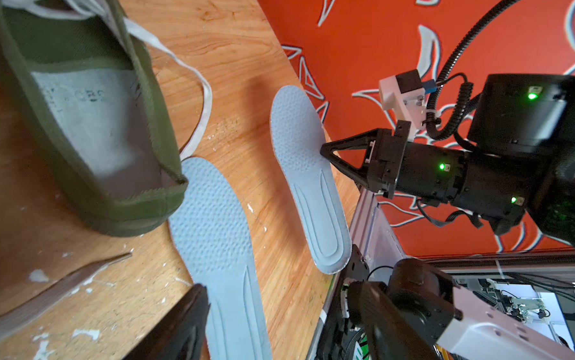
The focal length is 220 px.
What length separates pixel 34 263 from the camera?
137mm

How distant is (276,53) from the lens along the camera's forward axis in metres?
0.43

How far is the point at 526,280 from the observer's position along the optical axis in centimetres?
50.3

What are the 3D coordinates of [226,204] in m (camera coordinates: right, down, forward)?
(-0.070, 0.025, 0.247)

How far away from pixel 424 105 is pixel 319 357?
34.3 centimetres

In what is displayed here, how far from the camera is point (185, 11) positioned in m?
0.28

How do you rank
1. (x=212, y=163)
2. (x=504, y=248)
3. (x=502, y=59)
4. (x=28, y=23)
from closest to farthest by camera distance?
1. (x=28, y=23)
2. (x=212, y=163)
3. (x=502, y=59)
4. (x=504, y=248)

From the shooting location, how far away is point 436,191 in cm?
24.7

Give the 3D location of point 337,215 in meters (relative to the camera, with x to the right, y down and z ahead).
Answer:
(0.075, 0.050, 0.337)

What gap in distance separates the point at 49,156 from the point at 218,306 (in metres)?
0.17

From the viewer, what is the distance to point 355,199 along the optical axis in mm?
516

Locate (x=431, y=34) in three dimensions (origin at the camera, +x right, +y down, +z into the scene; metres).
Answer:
(0.267, -0.254, 0.399)

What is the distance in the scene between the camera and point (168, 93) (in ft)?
0.77

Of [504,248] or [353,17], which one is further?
[504,248]

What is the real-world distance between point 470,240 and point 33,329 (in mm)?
765

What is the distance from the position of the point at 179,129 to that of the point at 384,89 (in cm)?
27.7

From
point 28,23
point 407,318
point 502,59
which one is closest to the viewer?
point 28,23

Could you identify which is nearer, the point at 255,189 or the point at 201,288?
the point at 201,288

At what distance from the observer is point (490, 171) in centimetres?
22.5

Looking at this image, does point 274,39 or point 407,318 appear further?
point 274,39

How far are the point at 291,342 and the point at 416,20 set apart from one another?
1.757 feet

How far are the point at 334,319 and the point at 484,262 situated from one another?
472 millimetres

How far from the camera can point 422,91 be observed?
0.946ft
